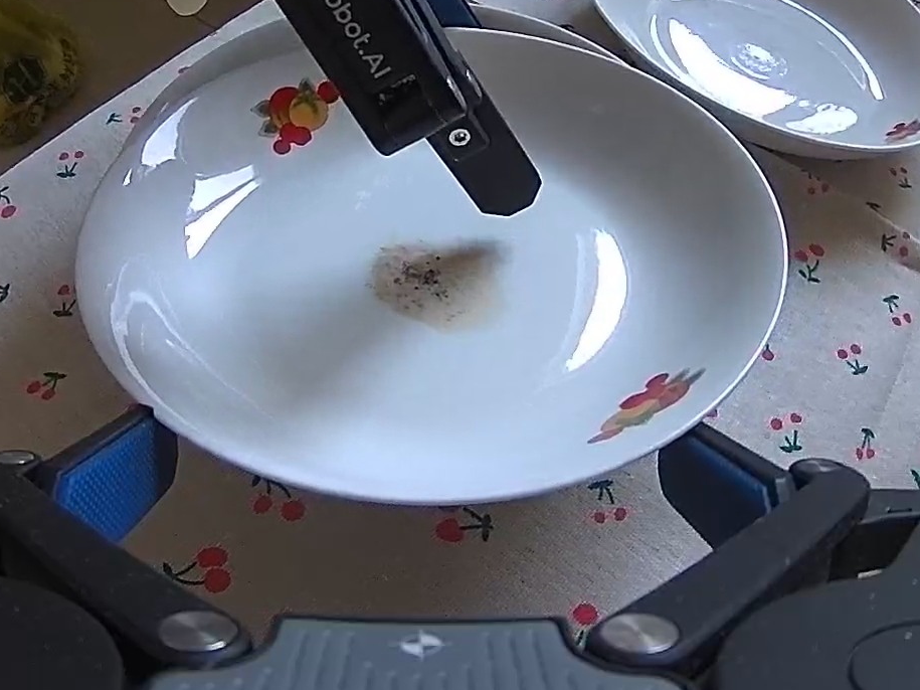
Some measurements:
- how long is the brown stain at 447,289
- 3 centimetres.
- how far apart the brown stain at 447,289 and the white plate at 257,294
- 4 centimetres.
